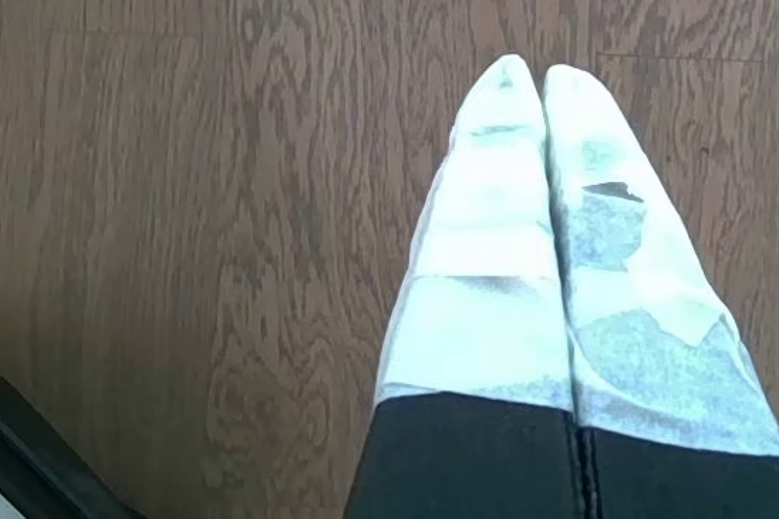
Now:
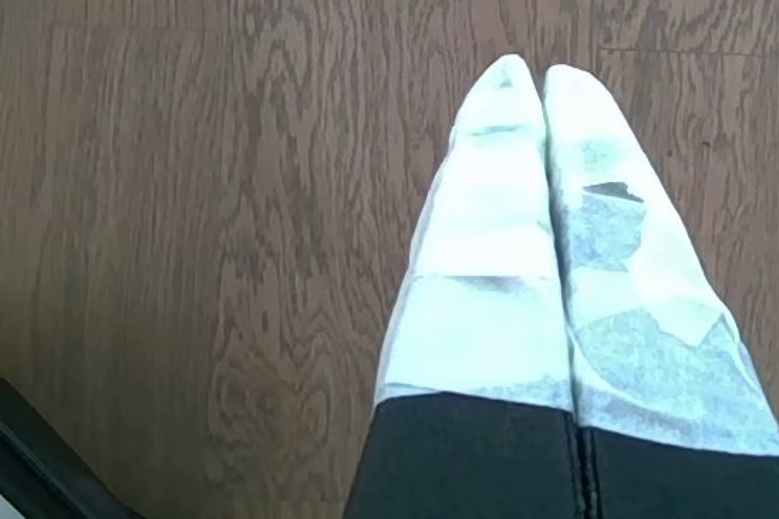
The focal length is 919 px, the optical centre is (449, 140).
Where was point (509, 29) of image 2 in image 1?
[508, 34]
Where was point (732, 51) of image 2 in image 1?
[731, 57]
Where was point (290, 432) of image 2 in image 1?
[289, 438]
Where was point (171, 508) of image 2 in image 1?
[169, 513]
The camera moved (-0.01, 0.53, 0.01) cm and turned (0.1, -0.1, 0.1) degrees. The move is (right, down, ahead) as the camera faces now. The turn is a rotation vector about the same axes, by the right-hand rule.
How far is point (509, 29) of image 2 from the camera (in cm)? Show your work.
Same point in image 1: (508, 34)
Lens distortion: small
With the camera's turn undone = (508, 34) rotated by (-0.1, 0.1, -0.1) degrees = (509, 36)
Disparity in y = 36 − 29 = 7 px, too small to triangulate
Depth ≈ 65.9 cm
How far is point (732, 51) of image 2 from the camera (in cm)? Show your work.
Same point in image 1: (731, 57)
Lens distortion: small
With the camera's turn undone = (731, 57) rotated by (-0.1, 0.1, -0.1) degrees = (733, 58)
Disparity in y = 58 − 51 = 7 px, too small to triangulate
Depth ≈ 65.9 cm
